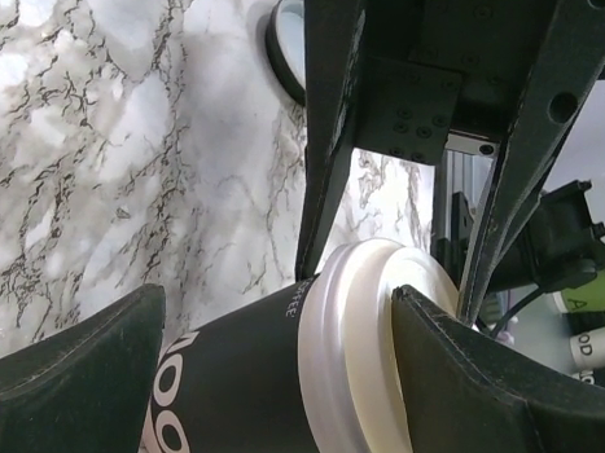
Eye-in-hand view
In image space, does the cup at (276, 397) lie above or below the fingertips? Below
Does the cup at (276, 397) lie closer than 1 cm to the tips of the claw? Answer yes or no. No
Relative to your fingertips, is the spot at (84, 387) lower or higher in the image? Lower
